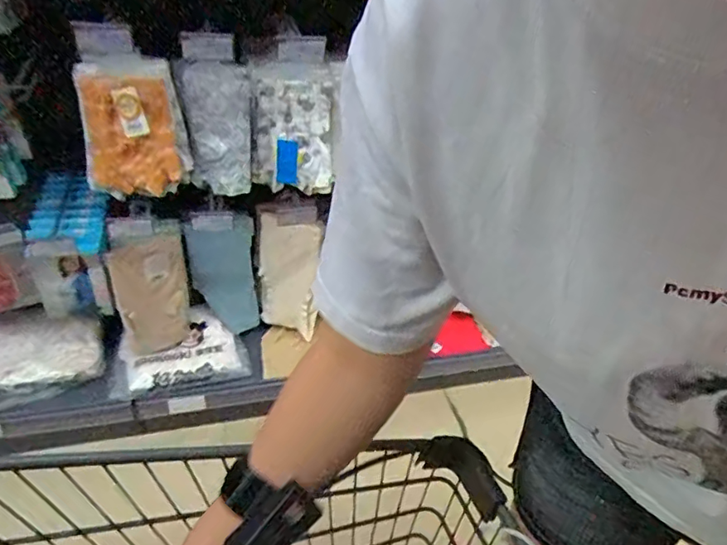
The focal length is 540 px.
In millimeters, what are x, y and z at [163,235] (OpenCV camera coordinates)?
(-409, -75, 1102)

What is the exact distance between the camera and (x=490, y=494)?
543 mm

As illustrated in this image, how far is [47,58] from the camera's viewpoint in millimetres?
1119

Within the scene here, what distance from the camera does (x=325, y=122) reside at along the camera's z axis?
103.5 cm

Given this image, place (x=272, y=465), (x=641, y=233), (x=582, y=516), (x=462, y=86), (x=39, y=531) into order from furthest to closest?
(x=582, y=516)
(x=39, y=531)
(x=272, y=465)
(x=462, y=86)
(x=641, y=233)

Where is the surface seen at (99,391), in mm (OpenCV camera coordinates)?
(-611, 276, 1250)

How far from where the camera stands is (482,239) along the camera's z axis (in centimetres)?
27.2

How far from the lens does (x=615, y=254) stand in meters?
0.221

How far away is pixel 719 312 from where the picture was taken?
0.662 ft

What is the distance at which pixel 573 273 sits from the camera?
0.800ft

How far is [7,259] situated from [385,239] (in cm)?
105.9

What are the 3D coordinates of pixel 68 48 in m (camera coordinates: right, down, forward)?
(-0.649, -0.493, 1.186)

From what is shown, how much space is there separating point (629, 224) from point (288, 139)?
2.949 ft

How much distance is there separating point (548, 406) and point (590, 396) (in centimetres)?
31.7

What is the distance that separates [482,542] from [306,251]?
803 mm

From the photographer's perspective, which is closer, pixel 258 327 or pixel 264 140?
pixel 264 140

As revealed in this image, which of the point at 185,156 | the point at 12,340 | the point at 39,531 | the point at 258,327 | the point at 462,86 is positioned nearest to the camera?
the point at 462,86

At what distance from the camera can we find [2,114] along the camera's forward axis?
3.221ft

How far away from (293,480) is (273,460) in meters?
0.021

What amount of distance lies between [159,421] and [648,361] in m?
1.258

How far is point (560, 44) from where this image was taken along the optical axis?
0.683ft

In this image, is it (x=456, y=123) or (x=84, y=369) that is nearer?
(x=456, y=123)

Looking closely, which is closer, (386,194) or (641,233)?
(641,233)
